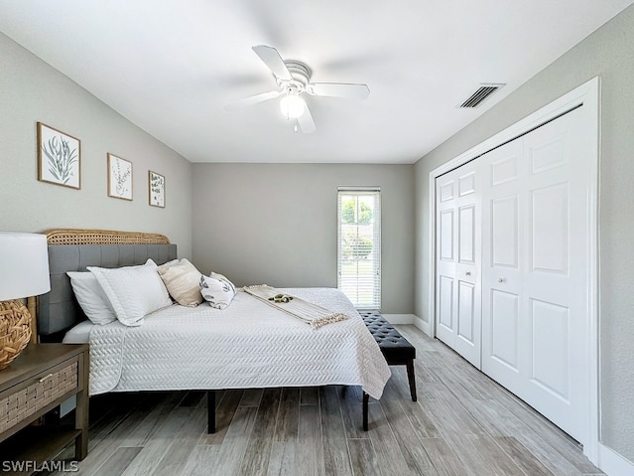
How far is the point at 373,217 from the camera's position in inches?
185

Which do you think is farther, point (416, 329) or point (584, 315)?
point (416, 329)

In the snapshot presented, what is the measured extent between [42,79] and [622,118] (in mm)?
3494

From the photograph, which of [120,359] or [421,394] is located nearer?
[120,359]

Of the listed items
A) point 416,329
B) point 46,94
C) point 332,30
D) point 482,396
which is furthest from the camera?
point 416,329

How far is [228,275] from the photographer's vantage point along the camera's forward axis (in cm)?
463

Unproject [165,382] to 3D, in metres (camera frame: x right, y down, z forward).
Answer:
(-1.01, 0.96, 2.05)

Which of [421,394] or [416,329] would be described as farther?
[416,329]

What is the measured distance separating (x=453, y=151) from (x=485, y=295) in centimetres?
162

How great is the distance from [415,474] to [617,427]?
3.64ft

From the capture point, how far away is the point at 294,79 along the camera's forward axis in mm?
2119

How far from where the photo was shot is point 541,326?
88.6 inches

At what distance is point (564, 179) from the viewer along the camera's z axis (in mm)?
2038

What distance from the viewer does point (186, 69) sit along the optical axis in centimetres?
212

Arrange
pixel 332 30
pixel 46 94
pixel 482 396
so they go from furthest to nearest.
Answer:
pixel 482 396 > pixel 46 94 > pixel 332 30

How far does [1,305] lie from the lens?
1.45 metres

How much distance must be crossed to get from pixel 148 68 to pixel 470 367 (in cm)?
378

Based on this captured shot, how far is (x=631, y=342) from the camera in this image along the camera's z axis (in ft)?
5.23

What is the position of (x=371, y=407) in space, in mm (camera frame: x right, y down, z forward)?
(421, 1308, 2377)

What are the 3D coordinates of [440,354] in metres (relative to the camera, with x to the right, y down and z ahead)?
(1.38, 1.30, 3.46)

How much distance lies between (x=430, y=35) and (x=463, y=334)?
2853 millimetres

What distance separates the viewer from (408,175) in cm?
470

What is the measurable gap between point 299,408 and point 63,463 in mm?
1445
